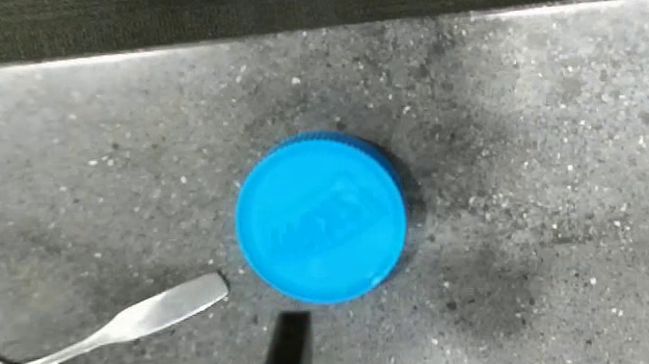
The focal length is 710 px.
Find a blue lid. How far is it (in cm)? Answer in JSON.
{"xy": [320, 200], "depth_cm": 29.2}
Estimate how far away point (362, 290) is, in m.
0.302
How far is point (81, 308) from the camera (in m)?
0.332
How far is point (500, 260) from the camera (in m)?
0.318
